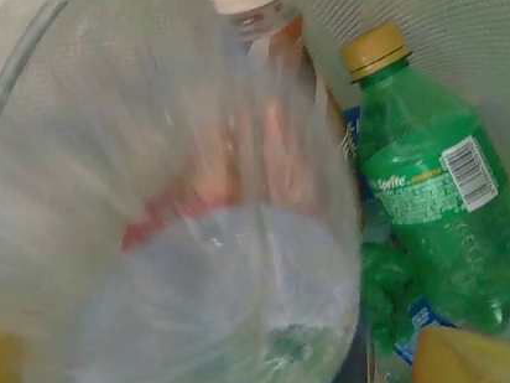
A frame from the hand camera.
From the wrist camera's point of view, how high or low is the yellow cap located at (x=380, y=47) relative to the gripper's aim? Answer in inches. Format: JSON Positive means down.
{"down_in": -0.9}
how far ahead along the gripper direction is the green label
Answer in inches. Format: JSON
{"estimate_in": 5.0}
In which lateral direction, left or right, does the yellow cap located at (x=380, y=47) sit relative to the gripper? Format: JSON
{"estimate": "right"}
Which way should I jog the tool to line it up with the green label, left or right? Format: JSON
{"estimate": "right"}
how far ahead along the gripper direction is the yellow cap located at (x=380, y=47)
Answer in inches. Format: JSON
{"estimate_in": 6.6}
